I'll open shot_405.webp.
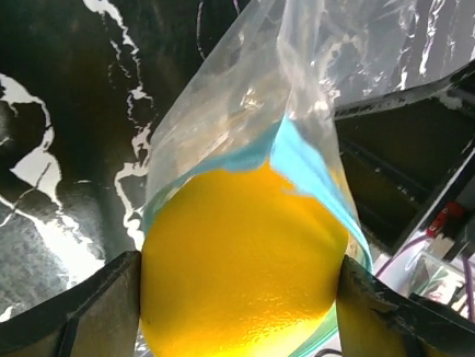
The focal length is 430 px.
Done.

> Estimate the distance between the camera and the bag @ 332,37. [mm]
242 mm
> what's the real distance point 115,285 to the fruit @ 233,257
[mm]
34 mm
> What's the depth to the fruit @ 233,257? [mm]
122 mm
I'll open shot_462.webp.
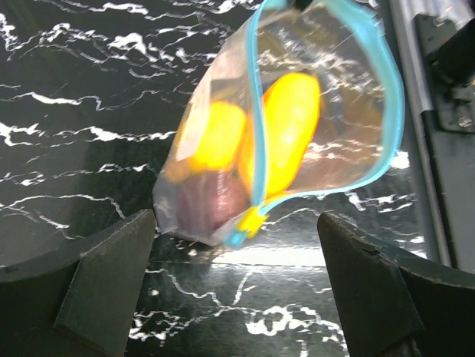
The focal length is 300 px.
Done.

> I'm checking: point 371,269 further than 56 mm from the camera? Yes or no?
yes
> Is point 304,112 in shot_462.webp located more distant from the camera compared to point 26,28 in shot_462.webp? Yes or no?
no
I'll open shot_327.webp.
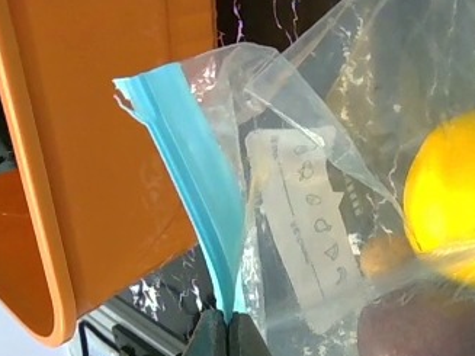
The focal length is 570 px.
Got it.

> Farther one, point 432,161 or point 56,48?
point 56,48
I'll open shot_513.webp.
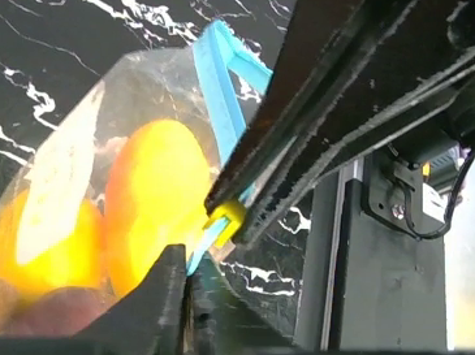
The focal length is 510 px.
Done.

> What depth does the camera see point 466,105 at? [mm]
431 mm
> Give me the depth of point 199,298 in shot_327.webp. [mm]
547 mm
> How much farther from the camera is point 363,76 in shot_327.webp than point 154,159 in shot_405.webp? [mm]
132 mm
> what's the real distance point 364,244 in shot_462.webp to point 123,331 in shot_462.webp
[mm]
93 mm
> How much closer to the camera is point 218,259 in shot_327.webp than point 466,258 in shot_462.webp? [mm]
187 mm
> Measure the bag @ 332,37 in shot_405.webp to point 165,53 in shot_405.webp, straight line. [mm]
115 mm
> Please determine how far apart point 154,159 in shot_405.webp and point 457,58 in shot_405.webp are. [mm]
375 mm
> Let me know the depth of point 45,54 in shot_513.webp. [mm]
351 mm
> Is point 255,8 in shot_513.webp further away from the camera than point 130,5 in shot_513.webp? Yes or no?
yes
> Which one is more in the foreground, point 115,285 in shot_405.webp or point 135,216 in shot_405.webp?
point 115,285 in shot_405.webp
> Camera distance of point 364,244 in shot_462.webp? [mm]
102 mm
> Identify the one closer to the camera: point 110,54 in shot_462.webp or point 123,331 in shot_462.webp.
point 123,331 in shot_462.webp
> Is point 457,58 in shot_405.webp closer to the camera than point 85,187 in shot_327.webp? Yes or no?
no
